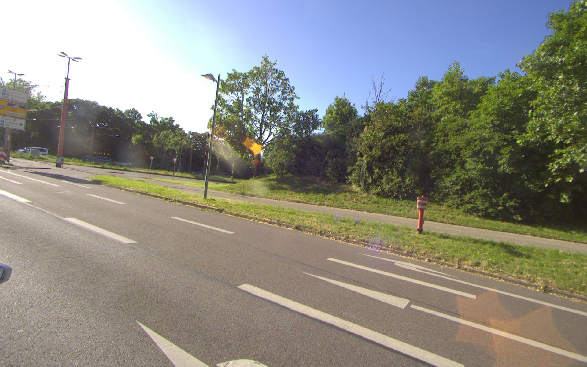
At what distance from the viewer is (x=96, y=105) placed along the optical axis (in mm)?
70555

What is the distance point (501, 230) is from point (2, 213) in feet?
57.0

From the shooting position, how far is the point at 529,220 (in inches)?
570

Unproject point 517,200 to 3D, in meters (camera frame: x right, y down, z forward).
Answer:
(10.66, 0.42, 14.43)

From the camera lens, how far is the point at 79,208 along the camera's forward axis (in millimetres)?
9465

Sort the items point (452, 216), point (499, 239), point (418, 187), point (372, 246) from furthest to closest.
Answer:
point (418, 187), point (452, 216), point (499, 239), point (372, 246)

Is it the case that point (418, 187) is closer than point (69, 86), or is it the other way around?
point (418, 187)

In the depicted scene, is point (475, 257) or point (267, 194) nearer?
point (475, 257)

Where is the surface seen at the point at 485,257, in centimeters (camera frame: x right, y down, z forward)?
(501, 167, 792)

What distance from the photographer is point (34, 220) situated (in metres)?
7.11

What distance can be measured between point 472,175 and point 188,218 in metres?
13.7

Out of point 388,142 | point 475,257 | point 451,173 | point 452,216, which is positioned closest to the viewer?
point 475,257

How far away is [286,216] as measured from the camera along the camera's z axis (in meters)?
12.2

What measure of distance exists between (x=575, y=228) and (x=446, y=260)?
10.5m

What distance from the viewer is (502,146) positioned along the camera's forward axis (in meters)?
15.3

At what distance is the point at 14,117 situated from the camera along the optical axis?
2652 centimetres

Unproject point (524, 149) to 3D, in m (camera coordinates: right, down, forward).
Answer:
(11.21, -1.97, 14.72)

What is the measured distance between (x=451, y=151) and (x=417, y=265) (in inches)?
482

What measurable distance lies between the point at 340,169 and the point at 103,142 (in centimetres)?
6830

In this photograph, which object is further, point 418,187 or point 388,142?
point 388,142

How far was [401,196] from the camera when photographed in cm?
1832

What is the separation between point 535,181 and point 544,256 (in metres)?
7.81

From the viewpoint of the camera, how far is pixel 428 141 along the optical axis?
1899cm
